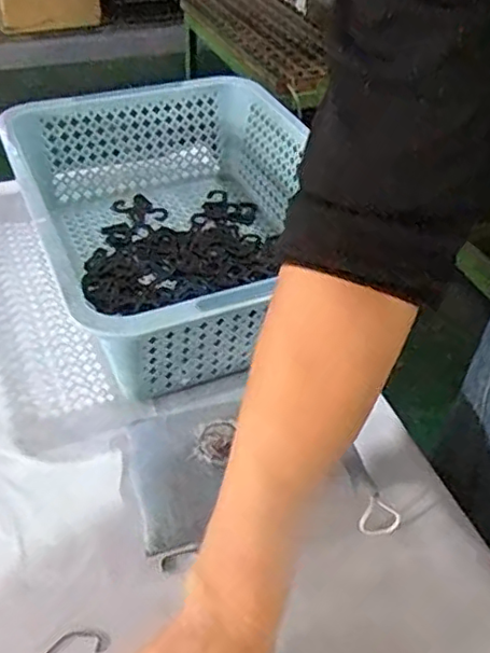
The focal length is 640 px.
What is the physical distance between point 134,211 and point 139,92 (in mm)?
136

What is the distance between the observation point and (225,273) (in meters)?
0.672

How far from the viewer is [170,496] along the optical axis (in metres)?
0.439

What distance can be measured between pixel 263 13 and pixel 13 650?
1.549 m

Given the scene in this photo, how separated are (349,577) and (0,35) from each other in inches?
103.75

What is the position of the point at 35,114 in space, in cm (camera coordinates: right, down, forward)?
(-22.5, -22.7, 68.9)

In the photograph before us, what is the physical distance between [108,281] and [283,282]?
0.356 m

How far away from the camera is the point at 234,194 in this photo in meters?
0.783

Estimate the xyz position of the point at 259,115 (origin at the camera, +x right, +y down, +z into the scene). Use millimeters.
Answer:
(17, -247, 747)

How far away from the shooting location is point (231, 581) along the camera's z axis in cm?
31.0

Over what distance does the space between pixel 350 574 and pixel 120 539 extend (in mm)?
160

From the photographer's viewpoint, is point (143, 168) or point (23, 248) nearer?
point (23, 248)

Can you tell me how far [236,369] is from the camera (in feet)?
1.828

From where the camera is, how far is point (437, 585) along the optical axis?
1.401 ft

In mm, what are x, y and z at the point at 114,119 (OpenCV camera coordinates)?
(-150, -239, 739)

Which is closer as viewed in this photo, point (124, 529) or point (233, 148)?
point (124, 529)

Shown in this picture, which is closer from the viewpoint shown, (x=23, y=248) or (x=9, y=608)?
(x=9, y=608)

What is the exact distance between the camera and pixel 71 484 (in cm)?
47.8

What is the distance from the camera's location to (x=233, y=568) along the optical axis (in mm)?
311

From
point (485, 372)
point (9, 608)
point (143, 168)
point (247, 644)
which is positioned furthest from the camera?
point (143, 168)

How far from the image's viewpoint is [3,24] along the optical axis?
2.535 metres

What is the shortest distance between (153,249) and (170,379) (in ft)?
0.706

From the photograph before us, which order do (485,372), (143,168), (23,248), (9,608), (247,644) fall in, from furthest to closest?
1. (143,168)
2. (23,248)
3. (485,372)
4. (9,608)
5. (247,644)
